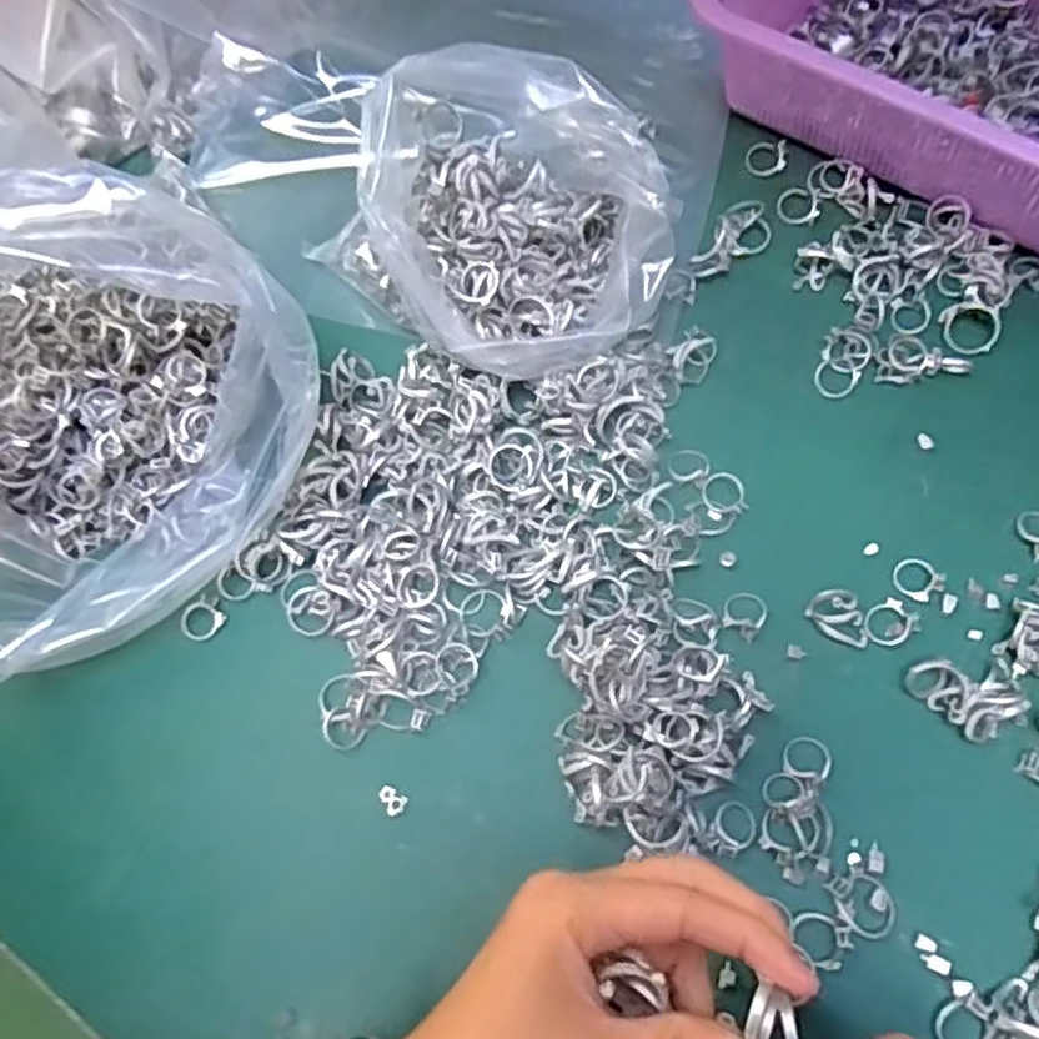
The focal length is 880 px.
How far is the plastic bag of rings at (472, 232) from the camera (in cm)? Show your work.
Opposite edges: (314, 251), (676, 248)
Real size ~ 17.6 cm
Apparent size = sqrt((676 - 314)**2 + (251 - 248)**2) = 362 px
Depth = focal length * real size / apparent size = 880 * 17.6 / 362 = 42.8 cm
